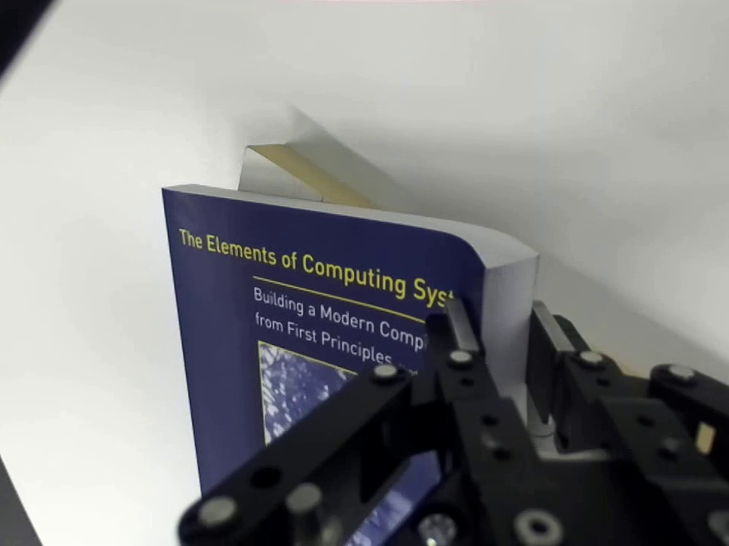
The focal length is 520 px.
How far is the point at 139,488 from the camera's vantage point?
0.46 metres

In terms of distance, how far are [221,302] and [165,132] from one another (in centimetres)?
13.8

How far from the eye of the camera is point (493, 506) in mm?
73

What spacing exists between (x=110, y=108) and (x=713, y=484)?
37.3 cm

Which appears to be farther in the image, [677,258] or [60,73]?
[60,73]

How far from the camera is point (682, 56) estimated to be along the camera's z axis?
150 millimetres

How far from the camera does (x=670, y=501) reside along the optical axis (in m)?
0.07

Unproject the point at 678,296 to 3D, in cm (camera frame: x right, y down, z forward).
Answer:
(10.4, 0.8, 16.6)

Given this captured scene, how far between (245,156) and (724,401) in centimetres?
21.1

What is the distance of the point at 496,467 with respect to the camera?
82mm

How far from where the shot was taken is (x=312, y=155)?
0.815ft

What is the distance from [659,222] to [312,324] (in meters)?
0.13

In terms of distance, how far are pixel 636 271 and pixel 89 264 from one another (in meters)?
0.39

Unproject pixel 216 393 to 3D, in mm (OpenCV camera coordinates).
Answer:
(-69, 57, 248)

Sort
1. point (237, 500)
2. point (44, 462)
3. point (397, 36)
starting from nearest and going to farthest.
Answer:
1. point (237, 500)
2. point (397, 36)
3. point (44, 462)

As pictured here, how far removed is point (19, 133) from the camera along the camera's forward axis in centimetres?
43.8

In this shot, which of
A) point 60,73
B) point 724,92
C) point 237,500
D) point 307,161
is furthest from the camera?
point 60,73

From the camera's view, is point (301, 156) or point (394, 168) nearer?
point (394, 168)

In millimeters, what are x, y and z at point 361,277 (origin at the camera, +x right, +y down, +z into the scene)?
(-1, 2, 185)

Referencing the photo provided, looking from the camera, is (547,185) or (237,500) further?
(547,185)

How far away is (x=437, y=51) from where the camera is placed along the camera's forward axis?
0.20 m

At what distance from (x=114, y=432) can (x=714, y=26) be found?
498mm

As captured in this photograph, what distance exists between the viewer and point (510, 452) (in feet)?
0.28
